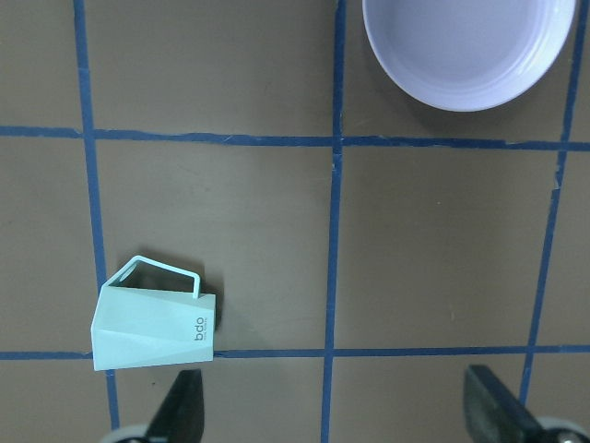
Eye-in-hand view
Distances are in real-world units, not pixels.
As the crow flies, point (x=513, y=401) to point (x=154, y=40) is 40.4 centimeters.
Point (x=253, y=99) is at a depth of 41.6 centimeters.
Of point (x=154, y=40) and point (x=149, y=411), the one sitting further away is point (x=149, y=411).
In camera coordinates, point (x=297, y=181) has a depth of 43.9 centimeters.
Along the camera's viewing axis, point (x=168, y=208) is 43.5 centimeters out.
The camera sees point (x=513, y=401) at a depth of 11.9 centimeters.
